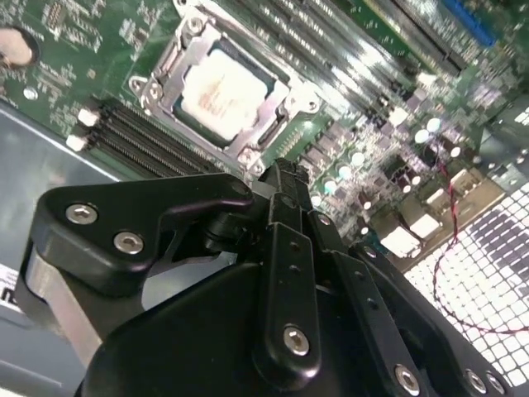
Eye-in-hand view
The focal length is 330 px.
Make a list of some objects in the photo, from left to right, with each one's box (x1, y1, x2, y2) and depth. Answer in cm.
green motherboard: [0, 0, 529, 242]; 19.2 cm
red wire: [433, 164, 529, 335]; 20.0 cm

